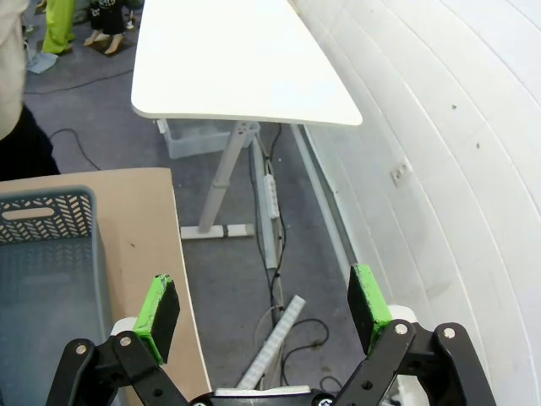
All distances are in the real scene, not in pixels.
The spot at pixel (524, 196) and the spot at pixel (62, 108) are 2.320m apart.
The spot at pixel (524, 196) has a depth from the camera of 0.757m.
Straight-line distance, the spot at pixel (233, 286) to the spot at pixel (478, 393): 1.384m.
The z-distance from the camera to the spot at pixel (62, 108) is 1.521m.
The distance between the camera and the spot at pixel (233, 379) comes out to 1.180m.
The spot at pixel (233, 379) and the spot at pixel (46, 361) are 1.035m apart.
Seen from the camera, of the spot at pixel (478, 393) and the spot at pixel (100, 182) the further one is the spot at pixel (100, 182).
